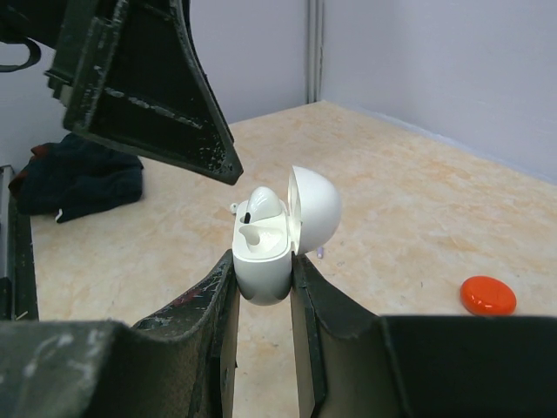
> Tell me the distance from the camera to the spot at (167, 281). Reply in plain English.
The distance between the lens and the spot at (167, 281) is 15.4 inches.
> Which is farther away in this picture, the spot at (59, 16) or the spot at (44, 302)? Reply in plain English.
Of the spot at (59, 16) and the spot at (44, 302), the one with the larger depth is the spot at (44, 302).
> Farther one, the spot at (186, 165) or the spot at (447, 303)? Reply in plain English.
Between the spot at (186, 165) and the spot at (447, 303), the object deeper in the scene is the spot at (447, 303).
